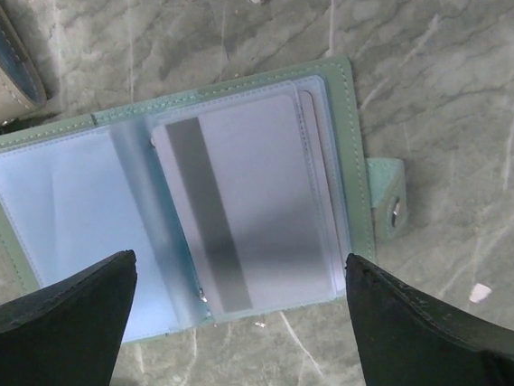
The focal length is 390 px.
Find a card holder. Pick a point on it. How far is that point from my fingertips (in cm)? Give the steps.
Where the fingertips would meet: pixel (239, 260), depth ≈ 14.9 cm
Card holder: pixel (85, 185), depth ≈ 15.6 cm
Ahead = object depth − fingertip depth = 15.6 − 14.9 = 0.7 cm
Right of the fingertips ≈ -6.2 cm
Down from the fingertips ≈ -2.9 cm
Total distance = √(ahead² + right² + down²) = √(0.7² + (-6.2)² + (-2.9)²) = 6.9 cm
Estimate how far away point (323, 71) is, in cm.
14.6
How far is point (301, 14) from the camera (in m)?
0.143
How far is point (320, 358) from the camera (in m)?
0.196
